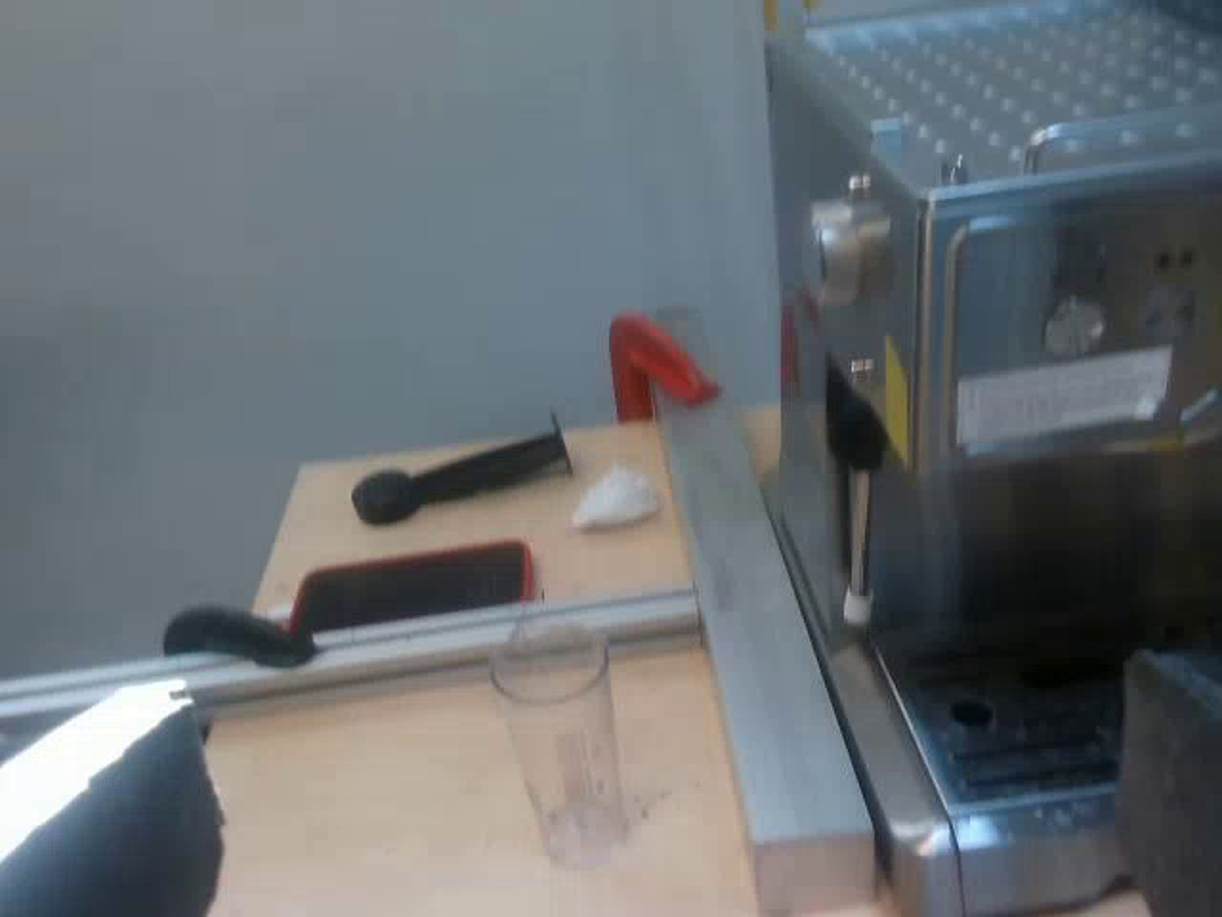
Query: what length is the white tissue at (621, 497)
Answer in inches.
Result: close to 1.9 in
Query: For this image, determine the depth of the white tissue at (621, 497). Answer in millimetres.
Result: 772 mm, roughly.
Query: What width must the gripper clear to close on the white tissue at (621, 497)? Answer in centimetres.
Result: My estimate is 3.3 cm.
